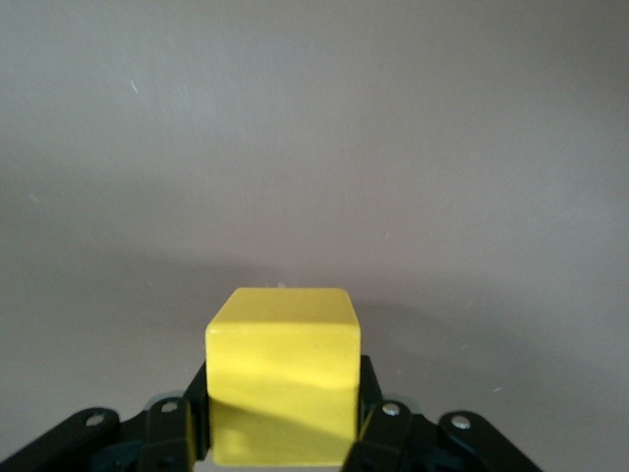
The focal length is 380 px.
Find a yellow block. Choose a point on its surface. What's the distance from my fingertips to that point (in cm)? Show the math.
Where the fingertips would meet: at (291, 376), depth ≈ 16.4 cm
Yellow block: at (282, 346), depth ≈ 12.6 cm
Ahead = object depth - fingertip depth = 12.6 - 16.4 = -3.8 cm
Right of the fingertips ≈ -0.1 cm
Down from the fingertips ≈ -2.3 cm
Distance = √(ahead² + right² + down²) = √((-3.8)² + (-0.1)² + (-2.3)²) = 4.4 cm
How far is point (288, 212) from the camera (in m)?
0.232
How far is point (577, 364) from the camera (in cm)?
23.6
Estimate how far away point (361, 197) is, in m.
0.229
